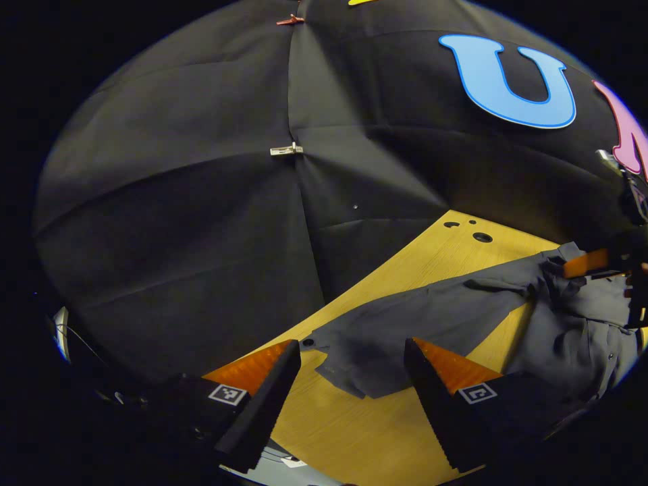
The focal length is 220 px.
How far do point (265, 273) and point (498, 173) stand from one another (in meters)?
0.735

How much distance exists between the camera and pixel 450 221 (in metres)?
0.564

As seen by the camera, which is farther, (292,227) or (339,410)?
(292,227)

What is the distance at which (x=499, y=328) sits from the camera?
0.220m

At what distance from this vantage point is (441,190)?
0.588m

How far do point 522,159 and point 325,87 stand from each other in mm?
602

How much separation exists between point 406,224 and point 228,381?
69.6 cm

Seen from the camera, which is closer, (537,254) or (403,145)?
(537,254)

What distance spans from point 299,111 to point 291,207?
338 millimetres

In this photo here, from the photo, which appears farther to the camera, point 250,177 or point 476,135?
point 250,177

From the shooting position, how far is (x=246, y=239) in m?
0.578

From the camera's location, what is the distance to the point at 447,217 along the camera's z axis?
0.591 m

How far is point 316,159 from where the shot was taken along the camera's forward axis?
604mm

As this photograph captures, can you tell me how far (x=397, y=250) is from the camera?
0.715 metres

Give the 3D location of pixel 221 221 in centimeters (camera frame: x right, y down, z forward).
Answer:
(-27.3, -6.6, 52.7)

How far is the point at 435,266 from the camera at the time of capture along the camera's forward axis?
0.395 m

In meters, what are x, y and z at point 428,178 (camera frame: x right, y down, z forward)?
(0.319, -0.232, 0.586)

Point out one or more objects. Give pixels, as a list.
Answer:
- wooden table (358, 431)
